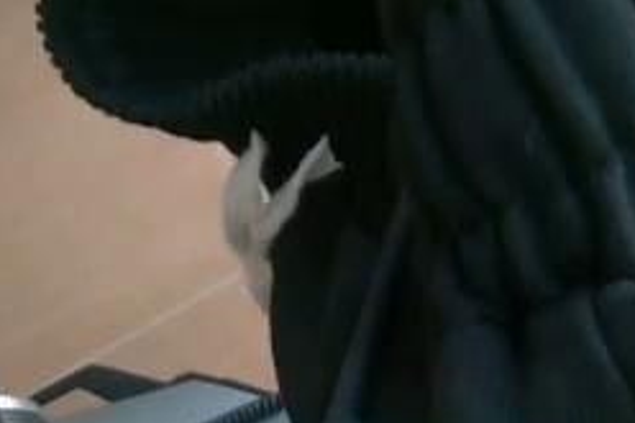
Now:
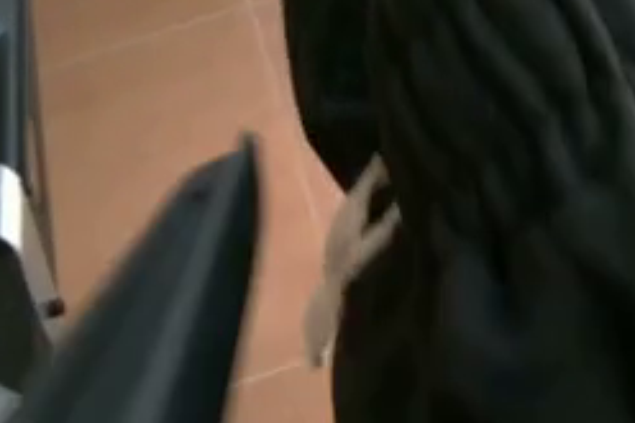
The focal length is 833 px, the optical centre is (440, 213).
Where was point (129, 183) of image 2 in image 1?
[4, 130]
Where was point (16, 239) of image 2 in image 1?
out of view
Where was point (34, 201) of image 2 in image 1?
out of view
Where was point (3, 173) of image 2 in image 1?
out of view
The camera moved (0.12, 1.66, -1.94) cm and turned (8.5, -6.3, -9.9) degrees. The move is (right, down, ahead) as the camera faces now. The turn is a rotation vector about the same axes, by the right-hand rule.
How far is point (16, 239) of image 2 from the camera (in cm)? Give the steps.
Same point in image 1: out of view, so can't triangulate
Depth ≈ 43.7 cm
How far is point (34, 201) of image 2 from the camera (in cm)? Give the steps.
Same point in image 1: out of view, so can't triangulate
Depth ≈ 47.3 cm
